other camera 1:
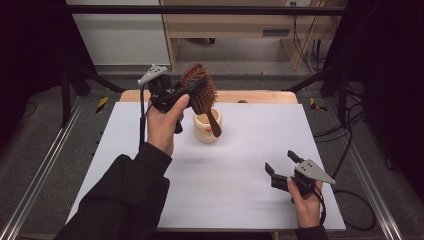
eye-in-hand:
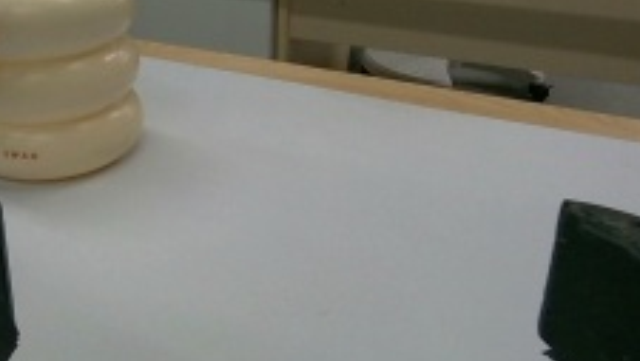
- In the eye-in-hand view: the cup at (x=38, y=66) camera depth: 27.8cm
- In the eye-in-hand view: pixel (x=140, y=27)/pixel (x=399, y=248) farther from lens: pixel (x=140, y=27)
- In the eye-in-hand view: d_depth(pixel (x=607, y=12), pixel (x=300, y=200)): 102.4cm
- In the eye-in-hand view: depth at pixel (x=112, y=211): 28.9cm
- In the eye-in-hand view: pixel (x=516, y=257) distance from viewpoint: 28.0cm
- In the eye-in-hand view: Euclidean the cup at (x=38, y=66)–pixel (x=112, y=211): 7.8cm
